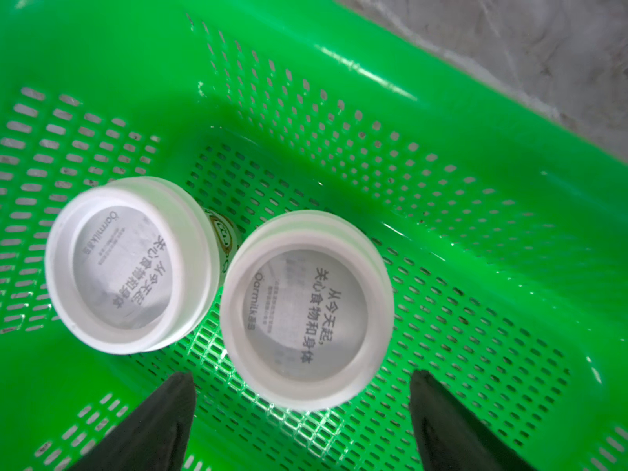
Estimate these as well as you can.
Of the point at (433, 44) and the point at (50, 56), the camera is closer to the point at (50, 56).
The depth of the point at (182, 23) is 96 mm.
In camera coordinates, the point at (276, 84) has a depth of 105 mm.
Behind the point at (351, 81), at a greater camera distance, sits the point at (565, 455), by 86 mm.
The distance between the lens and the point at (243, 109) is 144 mm.
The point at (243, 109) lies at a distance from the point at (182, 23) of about 50 mm.
